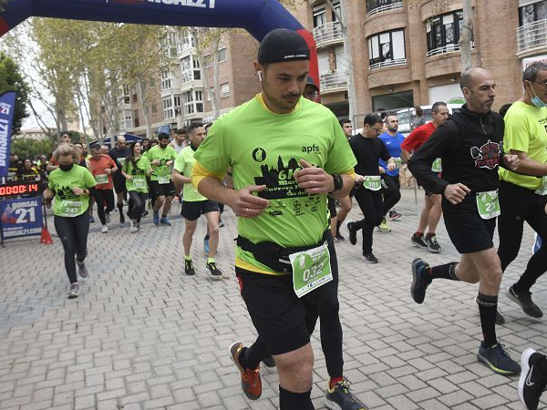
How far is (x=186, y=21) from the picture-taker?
10848 millimetres

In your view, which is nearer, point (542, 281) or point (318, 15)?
point (542, 281)

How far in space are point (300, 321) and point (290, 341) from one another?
0.12 m

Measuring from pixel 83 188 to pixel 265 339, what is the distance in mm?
5266

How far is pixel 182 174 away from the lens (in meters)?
8.17

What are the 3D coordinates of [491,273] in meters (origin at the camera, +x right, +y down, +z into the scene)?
(1.61, 0.50, 4.11)

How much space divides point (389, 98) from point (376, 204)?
2877 centimetres

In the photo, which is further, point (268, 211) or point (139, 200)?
point (139, 200)

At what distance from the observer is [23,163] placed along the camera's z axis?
2155 centimetres

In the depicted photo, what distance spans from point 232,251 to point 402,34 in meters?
28.0

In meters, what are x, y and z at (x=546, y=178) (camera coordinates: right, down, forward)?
(2.38, -0.24, 4.80)

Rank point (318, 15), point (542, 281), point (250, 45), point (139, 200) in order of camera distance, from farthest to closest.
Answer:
point (250, 45)
point (318, 15)
point (139, 200)
point (542, 281)

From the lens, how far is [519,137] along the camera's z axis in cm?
450

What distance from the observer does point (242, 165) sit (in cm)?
289

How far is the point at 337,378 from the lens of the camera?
3.59 m

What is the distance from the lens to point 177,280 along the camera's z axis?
7.66m

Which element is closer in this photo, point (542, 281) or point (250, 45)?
point (542, 281)

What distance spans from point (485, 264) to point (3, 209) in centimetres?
1045

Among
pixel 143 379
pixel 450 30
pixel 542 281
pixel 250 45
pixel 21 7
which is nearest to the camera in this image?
pixel 143 379

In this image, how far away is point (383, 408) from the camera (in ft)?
11.9

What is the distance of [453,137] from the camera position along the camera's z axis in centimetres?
428

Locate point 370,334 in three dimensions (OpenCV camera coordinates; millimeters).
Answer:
(862, 1146, 4975)

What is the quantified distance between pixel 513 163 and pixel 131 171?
992 centimetres
